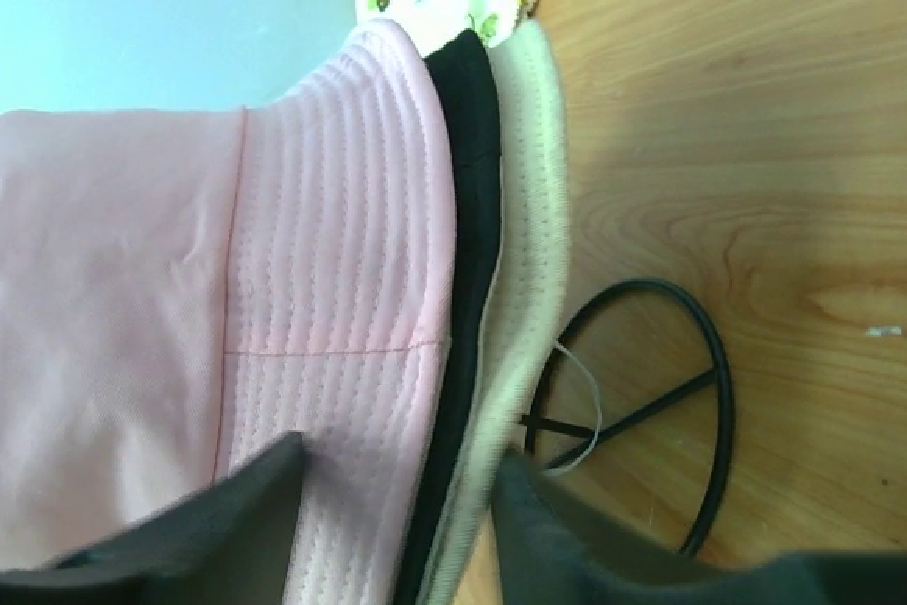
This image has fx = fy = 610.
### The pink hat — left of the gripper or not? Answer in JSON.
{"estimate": true}

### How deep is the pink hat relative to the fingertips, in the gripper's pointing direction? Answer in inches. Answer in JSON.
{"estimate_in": 1.1}

